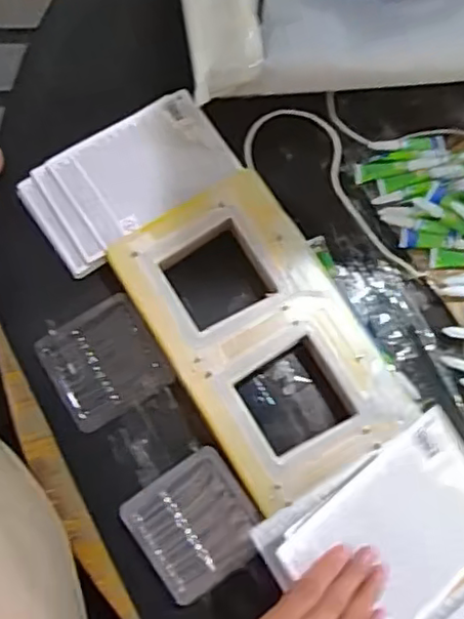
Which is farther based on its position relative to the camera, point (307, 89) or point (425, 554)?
point (307, 89)

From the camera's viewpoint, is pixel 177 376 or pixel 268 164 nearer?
pixel 177 376

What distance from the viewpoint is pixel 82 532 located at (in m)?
0.59

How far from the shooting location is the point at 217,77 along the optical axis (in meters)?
0.61

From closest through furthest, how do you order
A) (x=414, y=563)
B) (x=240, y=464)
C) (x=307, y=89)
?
(x=414, y=563) < (x=240, y=464) < (x=307, y=89)

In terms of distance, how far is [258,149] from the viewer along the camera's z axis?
2.254 ft

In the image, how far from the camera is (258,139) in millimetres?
683

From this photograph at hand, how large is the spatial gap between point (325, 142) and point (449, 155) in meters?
0.13

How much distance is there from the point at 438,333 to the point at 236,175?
25.5 cm

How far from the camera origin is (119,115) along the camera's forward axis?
0.67 meters

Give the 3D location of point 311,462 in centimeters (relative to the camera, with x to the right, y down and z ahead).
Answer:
(7.2, 13.8, 57.7)

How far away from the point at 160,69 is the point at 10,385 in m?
0.37

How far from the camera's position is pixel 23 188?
65.3 cm

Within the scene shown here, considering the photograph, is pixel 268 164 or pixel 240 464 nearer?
pixel 240 464

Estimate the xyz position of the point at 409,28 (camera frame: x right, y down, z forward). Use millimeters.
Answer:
(161, -256, 609)

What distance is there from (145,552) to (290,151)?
0.43 metres

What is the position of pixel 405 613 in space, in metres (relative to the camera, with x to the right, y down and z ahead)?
(0.125, 0.219, 0.458)

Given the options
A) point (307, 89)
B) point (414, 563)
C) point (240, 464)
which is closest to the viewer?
point (414, 563)

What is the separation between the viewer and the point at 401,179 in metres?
0.67

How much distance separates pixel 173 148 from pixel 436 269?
0.970ft

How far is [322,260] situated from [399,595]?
1.022ft

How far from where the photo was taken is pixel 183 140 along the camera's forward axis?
26.73 inches

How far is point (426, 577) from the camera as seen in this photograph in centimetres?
47.2
